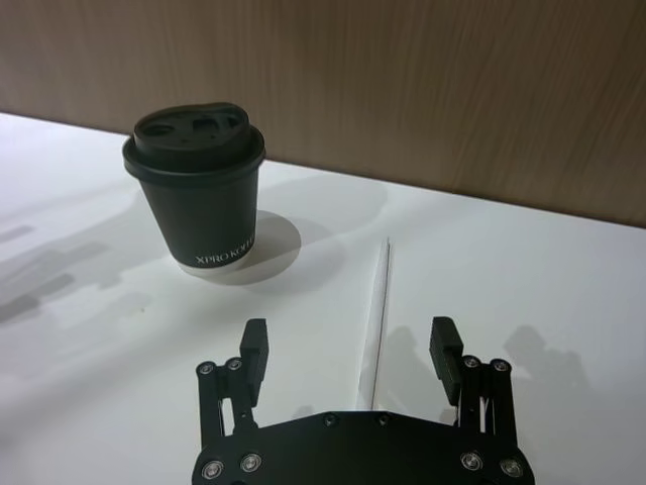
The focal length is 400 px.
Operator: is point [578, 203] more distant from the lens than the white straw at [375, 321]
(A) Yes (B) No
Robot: (A) Yes
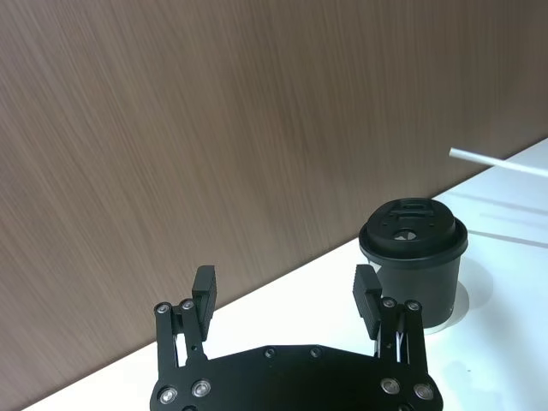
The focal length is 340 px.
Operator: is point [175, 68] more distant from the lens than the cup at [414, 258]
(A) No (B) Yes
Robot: (B) Yes
